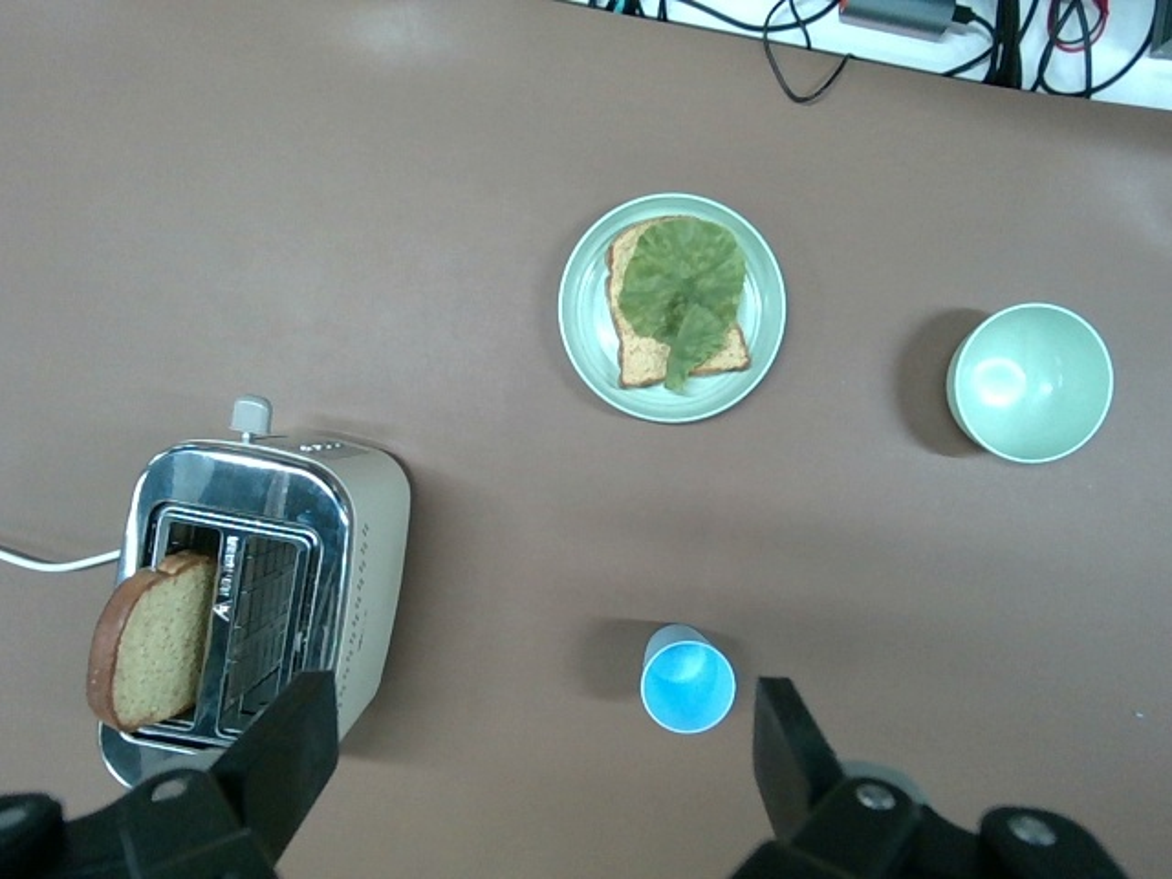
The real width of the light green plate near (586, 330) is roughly 20 centimeters.
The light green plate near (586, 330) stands 2 centimeters high.
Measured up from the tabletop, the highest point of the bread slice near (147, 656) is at 23 centimeters.
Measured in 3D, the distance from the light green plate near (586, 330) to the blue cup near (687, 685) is 33 centimeters.
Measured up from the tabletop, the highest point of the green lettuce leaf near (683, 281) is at 4 centimeters.
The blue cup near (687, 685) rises 8 centimeters from the tabletop.
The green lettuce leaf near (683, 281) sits 62 centimeters from the camera.
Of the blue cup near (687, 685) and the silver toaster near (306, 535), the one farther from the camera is the blue cup.
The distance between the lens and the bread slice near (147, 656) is 45 centimeters.
